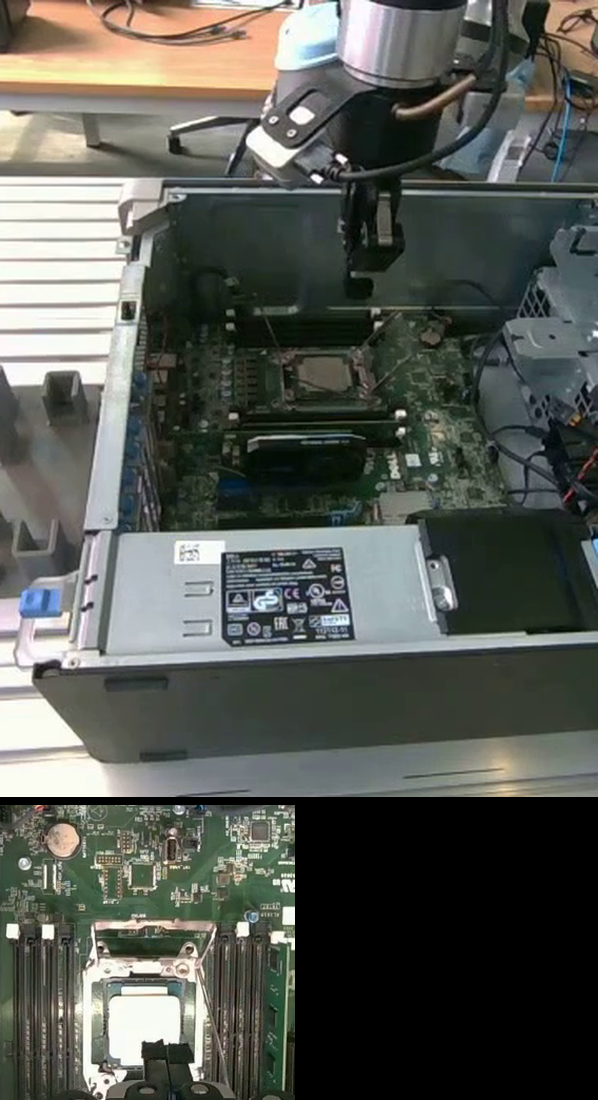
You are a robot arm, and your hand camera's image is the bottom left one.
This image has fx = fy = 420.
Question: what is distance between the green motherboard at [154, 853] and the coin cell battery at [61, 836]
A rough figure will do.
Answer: Approx. 6 cm.

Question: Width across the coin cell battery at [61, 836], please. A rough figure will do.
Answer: Approx. 2 cm.

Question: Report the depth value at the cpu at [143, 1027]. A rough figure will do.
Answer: Approx. 26 cm.

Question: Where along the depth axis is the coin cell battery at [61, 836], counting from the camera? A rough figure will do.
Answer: Approx. 25 cm.

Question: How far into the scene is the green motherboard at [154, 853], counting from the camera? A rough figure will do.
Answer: Approx. 26 cm.

